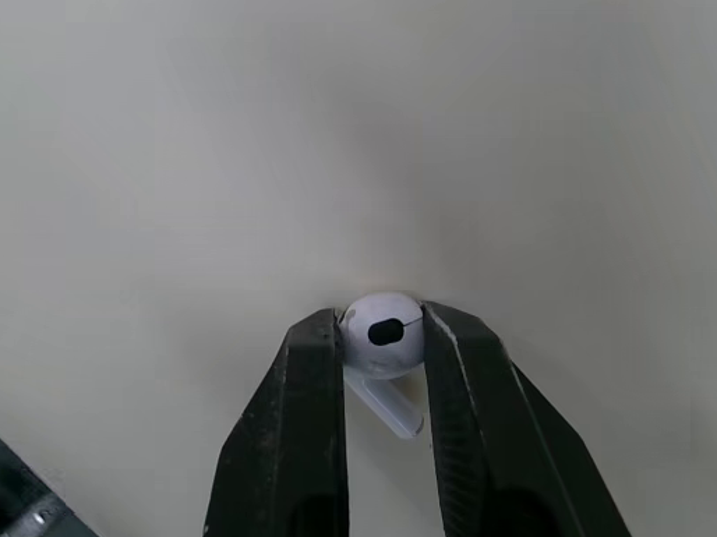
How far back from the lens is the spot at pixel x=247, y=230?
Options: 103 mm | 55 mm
103 mm
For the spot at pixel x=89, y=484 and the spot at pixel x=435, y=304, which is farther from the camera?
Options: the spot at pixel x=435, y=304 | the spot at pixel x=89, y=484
the spot at pixel x=89, y=484
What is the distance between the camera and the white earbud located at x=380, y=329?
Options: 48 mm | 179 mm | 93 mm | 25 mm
93 mm
